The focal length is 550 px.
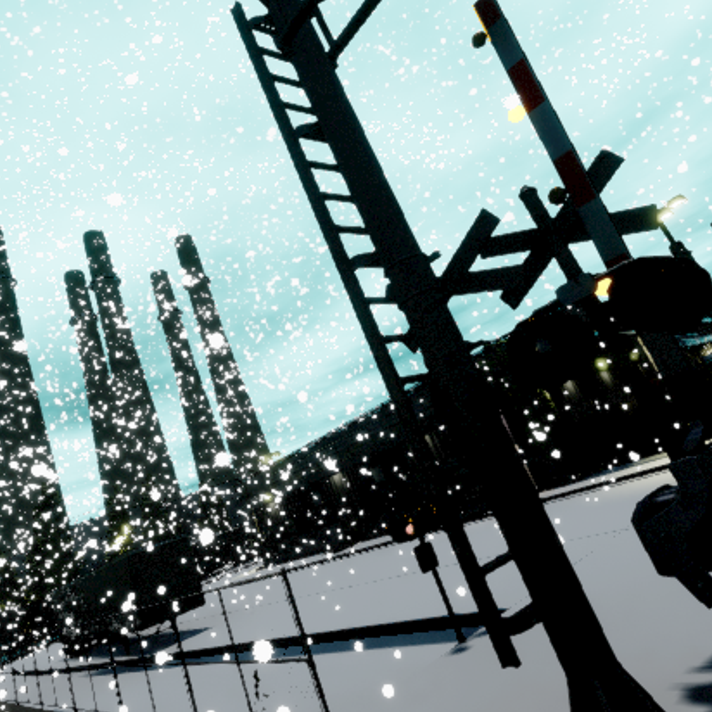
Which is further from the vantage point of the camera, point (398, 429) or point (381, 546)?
point (398, 429)

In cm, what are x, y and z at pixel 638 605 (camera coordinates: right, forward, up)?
(386, 867, -346)

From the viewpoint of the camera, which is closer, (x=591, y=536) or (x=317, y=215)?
(x=317, y=215)

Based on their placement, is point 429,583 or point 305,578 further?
point 305,578

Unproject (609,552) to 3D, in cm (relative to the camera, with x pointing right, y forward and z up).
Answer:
(506, 1255, -398)

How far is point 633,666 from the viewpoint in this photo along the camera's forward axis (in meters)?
6.75

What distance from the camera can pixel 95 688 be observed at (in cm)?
1996

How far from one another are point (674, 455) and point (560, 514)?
18.1 m

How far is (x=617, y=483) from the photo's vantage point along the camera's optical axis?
2567 centimetres

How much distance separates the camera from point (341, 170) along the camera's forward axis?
6296mm

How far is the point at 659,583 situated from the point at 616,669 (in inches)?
202

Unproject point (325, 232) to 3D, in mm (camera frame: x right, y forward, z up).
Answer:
(-385, 6238, 1428)

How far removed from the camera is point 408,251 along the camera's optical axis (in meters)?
5.85

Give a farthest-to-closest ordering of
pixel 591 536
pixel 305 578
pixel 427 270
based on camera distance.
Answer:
pixel 305 578 > pixel 591 536 > pixel 427 270

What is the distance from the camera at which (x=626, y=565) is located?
1101 cm

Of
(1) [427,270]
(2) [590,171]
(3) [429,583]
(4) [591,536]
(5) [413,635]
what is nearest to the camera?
(1) [427,270]

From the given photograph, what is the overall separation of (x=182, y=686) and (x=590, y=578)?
10.4 metres

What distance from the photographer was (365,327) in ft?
19.5

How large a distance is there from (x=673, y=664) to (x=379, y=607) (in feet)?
30.6

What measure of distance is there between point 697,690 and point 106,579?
77.1 feet

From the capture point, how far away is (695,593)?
5.63m

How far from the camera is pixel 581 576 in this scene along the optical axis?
1131cm

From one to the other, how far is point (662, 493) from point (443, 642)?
7358 mm
